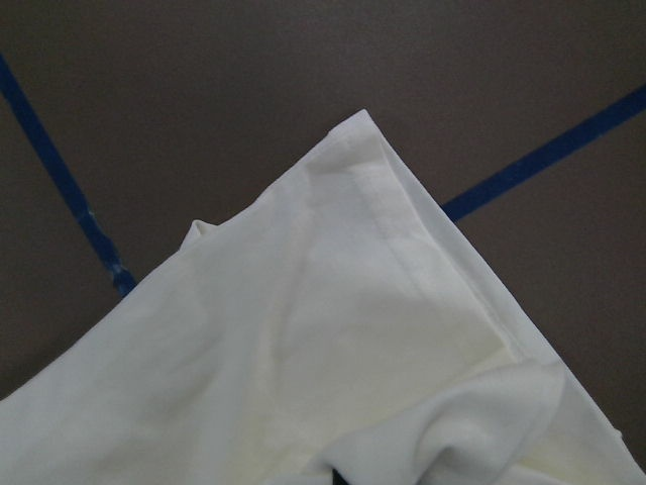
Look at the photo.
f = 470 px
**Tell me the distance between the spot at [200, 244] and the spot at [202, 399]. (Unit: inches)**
2.9 in

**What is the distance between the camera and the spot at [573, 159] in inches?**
8.5 in

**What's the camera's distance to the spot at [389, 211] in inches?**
8.5 in

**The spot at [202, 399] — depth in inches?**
8.8 in

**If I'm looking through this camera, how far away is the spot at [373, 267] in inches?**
8.4 in

